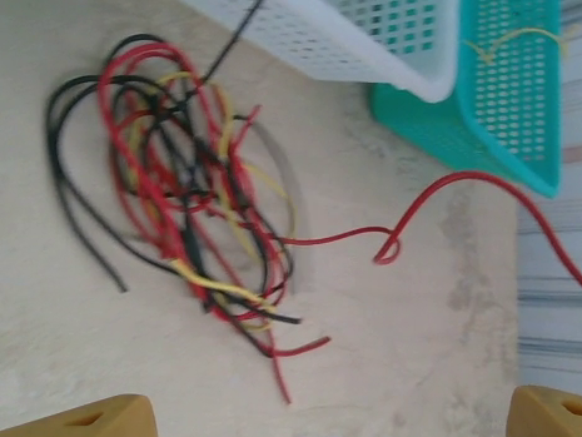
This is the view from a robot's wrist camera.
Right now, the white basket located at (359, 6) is 382 mm from the gripper tips.
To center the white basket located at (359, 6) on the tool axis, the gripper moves 27 mm right and 63 mm up.
